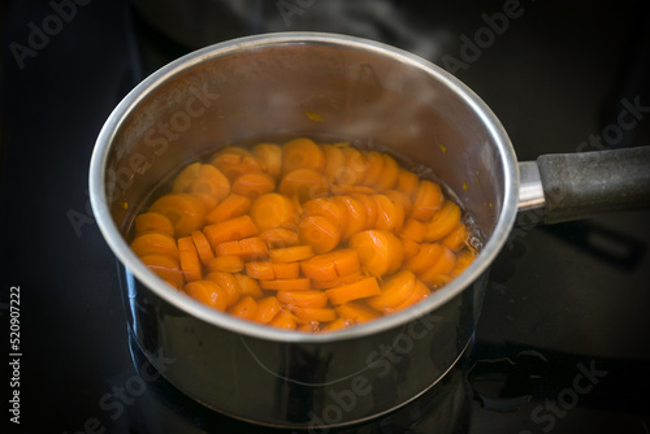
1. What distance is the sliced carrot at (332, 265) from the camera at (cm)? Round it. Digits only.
47
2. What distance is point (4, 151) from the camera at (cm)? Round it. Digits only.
52
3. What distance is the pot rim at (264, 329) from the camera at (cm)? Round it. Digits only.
38
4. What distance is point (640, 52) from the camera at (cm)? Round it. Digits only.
58
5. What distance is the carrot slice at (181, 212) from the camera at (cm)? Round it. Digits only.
49
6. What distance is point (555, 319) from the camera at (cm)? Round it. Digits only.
47
